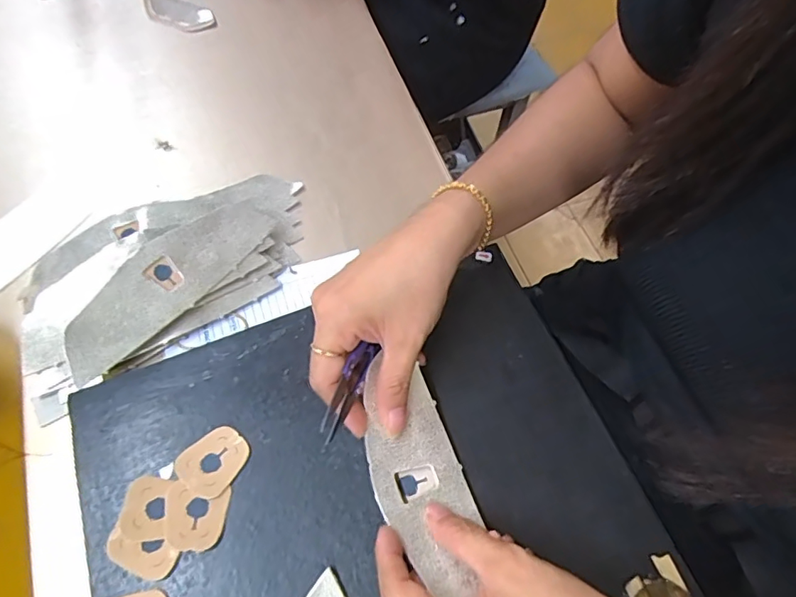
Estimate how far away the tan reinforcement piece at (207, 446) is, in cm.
30.7
